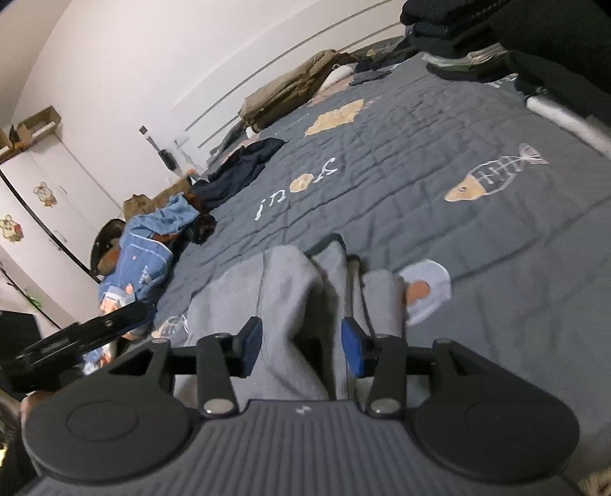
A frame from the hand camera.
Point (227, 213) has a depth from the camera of 0.73 m.
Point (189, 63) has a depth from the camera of 1.49 m.
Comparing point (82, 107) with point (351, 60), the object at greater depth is point (82, 107).
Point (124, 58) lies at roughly 1.41 m from the camera.
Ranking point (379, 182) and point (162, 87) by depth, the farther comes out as point (162, 87).
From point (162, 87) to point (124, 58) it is 0.46 m.
